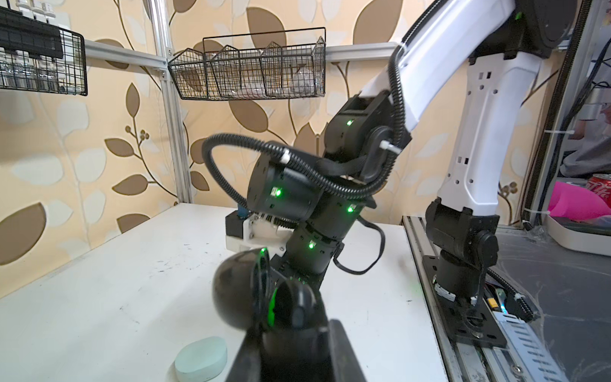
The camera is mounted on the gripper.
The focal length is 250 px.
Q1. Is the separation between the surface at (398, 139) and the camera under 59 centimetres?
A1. yep

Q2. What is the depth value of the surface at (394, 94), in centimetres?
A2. 24.9

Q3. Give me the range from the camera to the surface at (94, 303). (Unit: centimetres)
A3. 40.8

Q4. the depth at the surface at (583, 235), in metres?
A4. 0.548

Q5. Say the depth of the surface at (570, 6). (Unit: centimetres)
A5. 29.0

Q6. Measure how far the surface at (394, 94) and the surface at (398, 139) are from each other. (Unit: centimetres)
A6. 4.1

